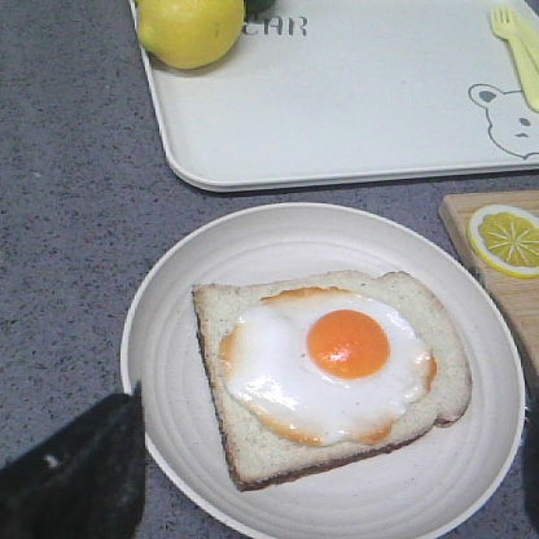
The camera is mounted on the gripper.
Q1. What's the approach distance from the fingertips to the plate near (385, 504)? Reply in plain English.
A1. 0.143 metres along the approach axis.

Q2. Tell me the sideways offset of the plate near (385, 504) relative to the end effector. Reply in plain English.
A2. Probably 0.027 metres to the right.

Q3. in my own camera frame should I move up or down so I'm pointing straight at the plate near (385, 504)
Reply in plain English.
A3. Down, as the camera sees it.

